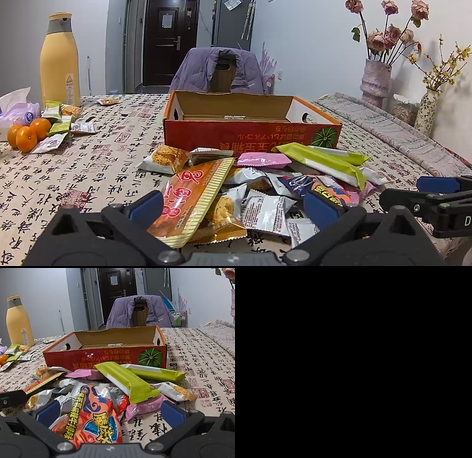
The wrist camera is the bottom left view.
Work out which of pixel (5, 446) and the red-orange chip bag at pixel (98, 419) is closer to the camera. pixel (5, 446)
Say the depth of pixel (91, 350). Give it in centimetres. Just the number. 36.1
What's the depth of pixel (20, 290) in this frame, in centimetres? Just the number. 265.0
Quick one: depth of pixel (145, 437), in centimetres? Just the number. 20.2
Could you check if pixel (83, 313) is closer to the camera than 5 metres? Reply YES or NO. YES
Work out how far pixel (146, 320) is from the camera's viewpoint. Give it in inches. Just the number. 51.2
